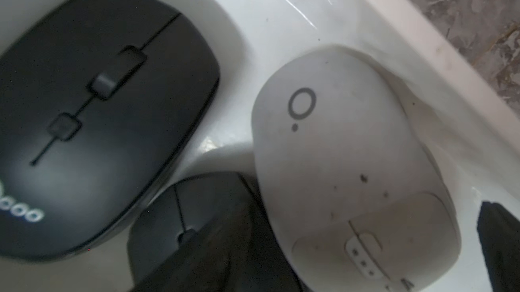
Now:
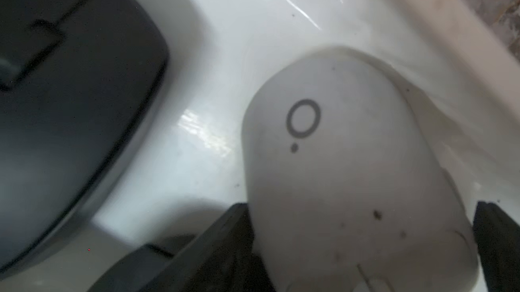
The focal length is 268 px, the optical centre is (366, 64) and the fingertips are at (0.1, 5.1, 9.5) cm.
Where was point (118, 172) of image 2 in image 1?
[172, 168]
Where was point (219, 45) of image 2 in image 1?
[256, 64]
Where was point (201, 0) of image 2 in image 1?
[245, 27]
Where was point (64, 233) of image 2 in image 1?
[128, 219]
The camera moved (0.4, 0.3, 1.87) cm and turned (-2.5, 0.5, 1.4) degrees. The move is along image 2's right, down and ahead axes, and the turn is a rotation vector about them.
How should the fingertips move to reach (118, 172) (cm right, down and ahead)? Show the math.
Match in image 1: (172, 168)
Lens distortion: small
Corrected for the turn = (172, 168) rotated by (2.5, -0.5, -1.4) degrees = (174, 160)
Parallax in x = 174 − 118 = 56 px
Pixels from centre = 174 − 366 = -192 px
Depth = (focal length × move right − pixels from centre × move ahead) / parallax = (268 × 0.4 − (-192) × 1.87) / 56 = (107.2 − (-359.04)) / 56 = 466.24 / 56 = 8.3 cm
Right of the camera ≈ -7.7 cm
Down from the camera ≈ 3.1 cm
From the fingertips = (right, down, depth) − fingertips = (-7.7, 3.1, 8.3) − (0.1, 5.1, 9.5) = (-7.8, -2.0, -1.2) cm
Is that point where the fingertips would close? no
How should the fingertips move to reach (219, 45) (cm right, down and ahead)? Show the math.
Match in image 1: (256, 64)
Lens distortion: small
Corrected for the turn = (256, 64) rotated by (2.5, -0.5, -1.4) degrees = (253, 55)
Parallax in x = 253 − 219 = 34 px
Pixels from centre = 253 − 366 = -113 px
Depth = (focal length × move right − pixels from centre × move ahead) / parallax = (268 × 0.4 − (-113) × 1.87) / 34 = (107.2 − (-211.31)) / 34 = 318.51 / 34 = 9.4 cm
Right of the camera = (x − centre x) × depth / focal length = (219 − 366) × 9.4 / 268 = -5.2 cm
Down from the camera = (y − centre y) × depth / focal length = (45 − 64) × 9.4 / 268 = -0.7 cm
From the fingertips = (right, down, depth) − fingertips = (-5.2, -0.7, 9.4) − (0.1, 5.1, 9.5) = (-5.3, -5.8, -0.1) cm
Is that point where the fingertips would close? no
